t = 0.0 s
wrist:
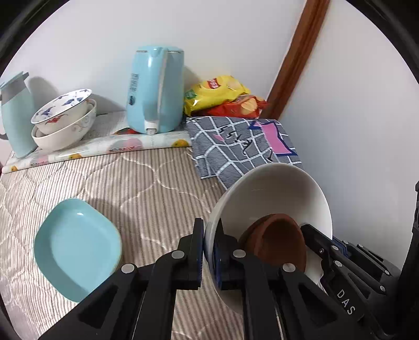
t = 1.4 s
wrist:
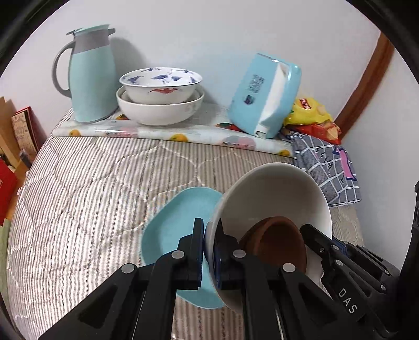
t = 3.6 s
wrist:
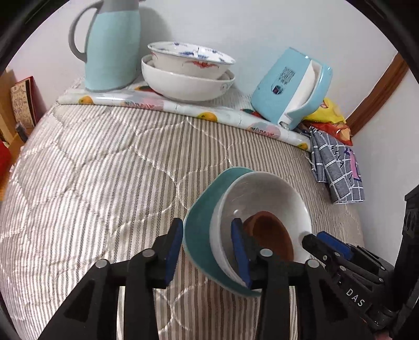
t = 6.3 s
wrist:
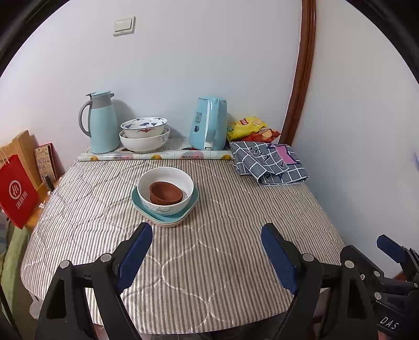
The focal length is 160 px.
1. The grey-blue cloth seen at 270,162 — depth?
54.0 cm
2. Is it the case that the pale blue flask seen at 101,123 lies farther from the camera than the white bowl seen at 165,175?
Yes
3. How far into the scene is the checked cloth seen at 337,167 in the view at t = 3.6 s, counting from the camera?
27.8 cm
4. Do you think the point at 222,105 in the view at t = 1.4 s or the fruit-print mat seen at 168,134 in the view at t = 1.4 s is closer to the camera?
The fruit-print mat seen at 168,134 in the view at t = 1.4 s
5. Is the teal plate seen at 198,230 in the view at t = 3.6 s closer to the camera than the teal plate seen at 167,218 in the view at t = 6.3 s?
Yes
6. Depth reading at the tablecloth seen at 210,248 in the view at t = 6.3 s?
30.8 cm
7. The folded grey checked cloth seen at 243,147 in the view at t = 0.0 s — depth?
34.1 cm
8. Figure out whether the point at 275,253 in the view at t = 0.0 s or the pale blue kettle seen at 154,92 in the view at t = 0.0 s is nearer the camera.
The point at 275,253 in the view at t = 0.0 s
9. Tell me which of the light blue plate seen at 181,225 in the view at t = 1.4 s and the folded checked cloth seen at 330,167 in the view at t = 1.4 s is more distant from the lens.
The folded checked cloth
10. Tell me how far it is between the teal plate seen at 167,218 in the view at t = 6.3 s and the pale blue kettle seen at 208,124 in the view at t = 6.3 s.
31.9 cm
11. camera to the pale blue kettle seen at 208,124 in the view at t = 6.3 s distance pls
48.6 cm
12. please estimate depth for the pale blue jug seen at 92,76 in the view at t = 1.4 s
21.5 cm
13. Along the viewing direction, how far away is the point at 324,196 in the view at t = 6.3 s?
55.0 cm
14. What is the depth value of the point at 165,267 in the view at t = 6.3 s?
26.5 cm
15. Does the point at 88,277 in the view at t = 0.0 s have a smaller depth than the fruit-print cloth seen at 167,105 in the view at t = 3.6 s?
Yes
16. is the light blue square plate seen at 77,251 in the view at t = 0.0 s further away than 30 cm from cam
No
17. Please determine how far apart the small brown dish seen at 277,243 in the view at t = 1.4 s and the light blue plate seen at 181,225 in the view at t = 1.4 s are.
12.9 cm
